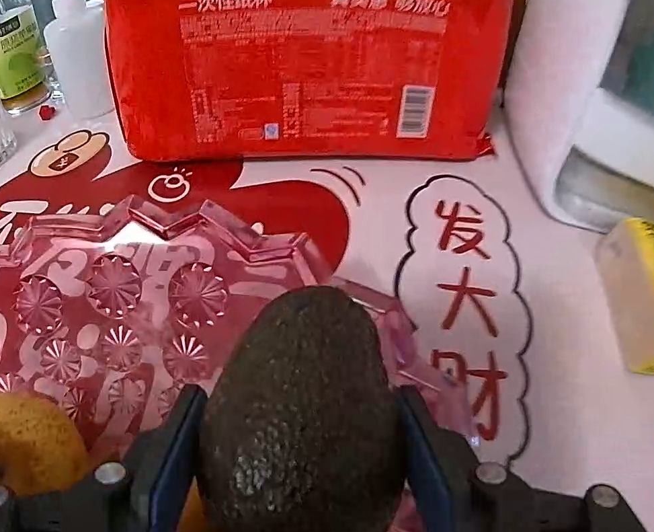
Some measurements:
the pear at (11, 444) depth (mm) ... 103
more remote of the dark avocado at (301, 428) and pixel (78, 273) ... pixel (78, 273)
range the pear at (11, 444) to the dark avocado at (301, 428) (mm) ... 110
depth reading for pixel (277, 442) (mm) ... 85
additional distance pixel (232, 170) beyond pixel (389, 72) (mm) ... 43
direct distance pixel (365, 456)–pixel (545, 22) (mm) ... 302
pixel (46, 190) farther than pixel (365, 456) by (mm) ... 183
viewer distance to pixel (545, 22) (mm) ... 228
